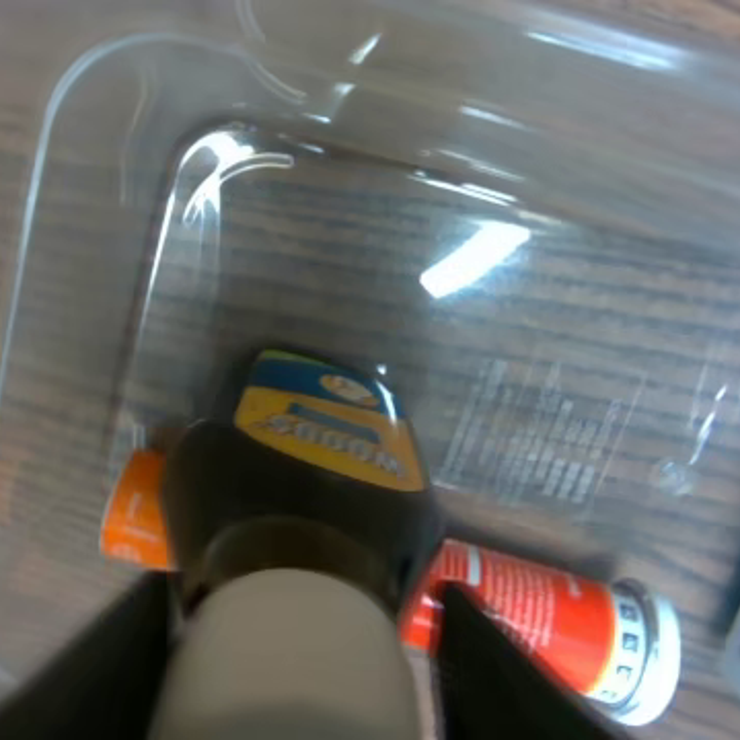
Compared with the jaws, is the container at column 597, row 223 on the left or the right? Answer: right
